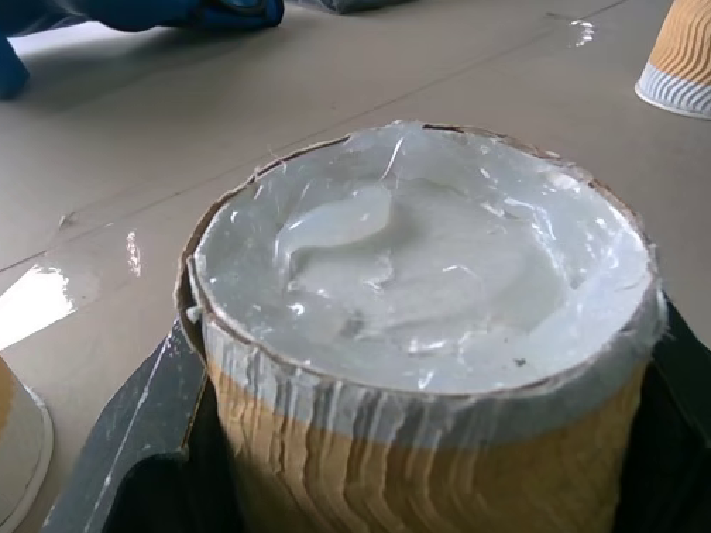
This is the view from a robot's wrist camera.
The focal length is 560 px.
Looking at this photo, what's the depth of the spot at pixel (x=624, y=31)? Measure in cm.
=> 43.3 centimeters
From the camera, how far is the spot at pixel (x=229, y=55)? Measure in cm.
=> 38.7 centimeters
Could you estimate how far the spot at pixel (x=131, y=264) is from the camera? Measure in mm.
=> 200 millimeters
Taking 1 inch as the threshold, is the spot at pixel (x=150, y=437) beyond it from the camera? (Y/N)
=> Y
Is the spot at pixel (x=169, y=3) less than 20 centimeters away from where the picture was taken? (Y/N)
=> N
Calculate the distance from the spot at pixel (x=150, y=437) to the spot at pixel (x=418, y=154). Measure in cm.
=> 5.0 centimeters
